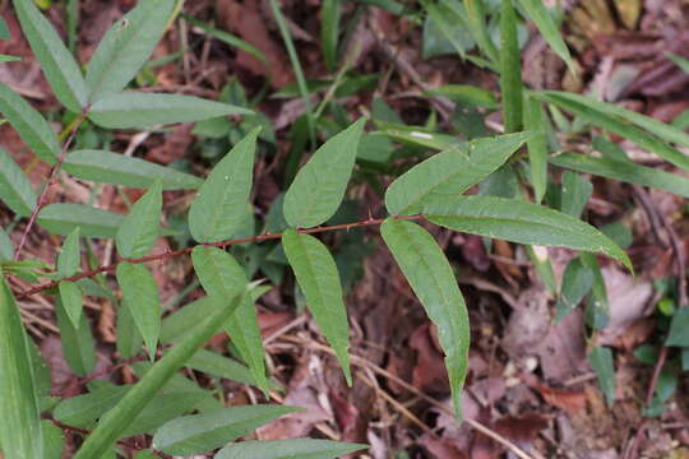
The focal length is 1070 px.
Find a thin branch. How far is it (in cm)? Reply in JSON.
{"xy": [223, 242], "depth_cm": 33.0}
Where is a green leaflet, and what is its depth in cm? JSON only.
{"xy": [519, 225], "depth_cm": 31.4}
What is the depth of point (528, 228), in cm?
31.4
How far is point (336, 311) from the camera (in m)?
0.309
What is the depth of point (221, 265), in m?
0.324
